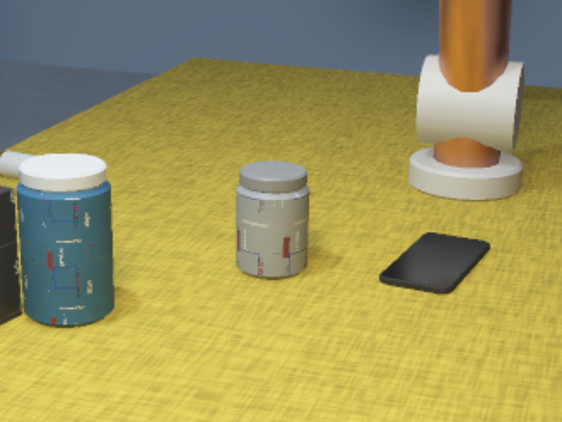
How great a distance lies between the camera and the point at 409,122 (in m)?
1.82

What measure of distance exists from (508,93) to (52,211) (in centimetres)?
62.9

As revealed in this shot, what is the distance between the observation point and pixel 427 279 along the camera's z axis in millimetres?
1164

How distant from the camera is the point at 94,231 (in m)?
1.03

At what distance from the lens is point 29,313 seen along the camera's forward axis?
105.5 centimetres

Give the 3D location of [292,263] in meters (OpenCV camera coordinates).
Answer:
(0.012, 0.053, 1.171)

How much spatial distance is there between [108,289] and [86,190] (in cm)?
9.9

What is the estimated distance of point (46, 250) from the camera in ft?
3.36

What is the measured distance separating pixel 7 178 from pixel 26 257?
1.544 feet

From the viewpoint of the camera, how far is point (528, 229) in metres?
1.34

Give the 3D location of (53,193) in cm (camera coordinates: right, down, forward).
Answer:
(-19.4, -1.4, 101.1)

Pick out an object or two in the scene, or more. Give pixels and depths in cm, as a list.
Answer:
- jar (272, 219): 114.9 cm
- phone (434, 263): 120.6 cm

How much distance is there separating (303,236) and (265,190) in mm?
65

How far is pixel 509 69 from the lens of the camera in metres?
1.43

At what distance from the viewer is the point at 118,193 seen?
143.7cm
